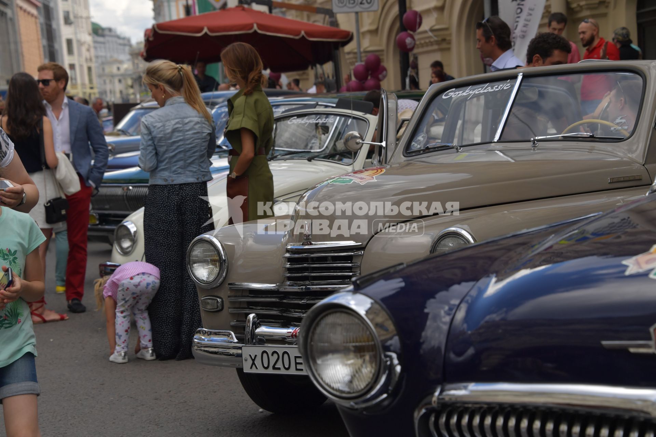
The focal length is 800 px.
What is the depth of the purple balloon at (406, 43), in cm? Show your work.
Edges: (405, 31), (405, 52)
Real size: about 31.8 cm
Size in pixels = 52 - 31 = 21 px
Distance = focal length * real size / size in pixels = 800 * 31.8 / 21 = 1211.4 cm
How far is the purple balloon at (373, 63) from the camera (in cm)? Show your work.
Edges: (372, 53), (372, 72)
Real size: about 34.9 cm
Size in pixels = 72 - 53 = 19 px
Distance = focal length * real size / size in pixels = 800 * 34.9 / 19 = 1469.5 cm
